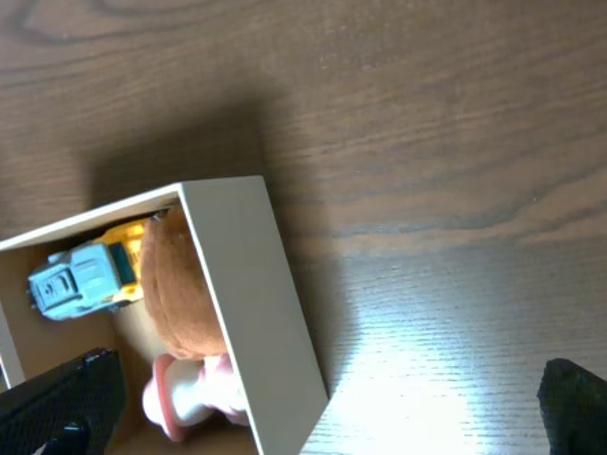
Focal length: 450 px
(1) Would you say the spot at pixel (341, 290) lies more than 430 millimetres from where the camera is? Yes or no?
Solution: no
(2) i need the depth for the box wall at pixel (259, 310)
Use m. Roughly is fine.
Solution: 0.28 metres
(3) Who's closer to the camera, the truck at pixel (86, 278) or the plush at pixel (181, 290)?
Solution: the plush
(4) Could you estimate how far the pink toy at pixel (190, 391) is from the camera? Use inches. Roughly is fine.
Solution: 13 inches
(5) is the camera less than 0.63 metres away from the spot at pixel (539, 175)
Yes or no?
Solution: yes
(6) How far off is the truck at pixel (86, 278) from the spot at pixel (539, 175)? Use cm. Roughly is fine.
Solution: 32 centimetres
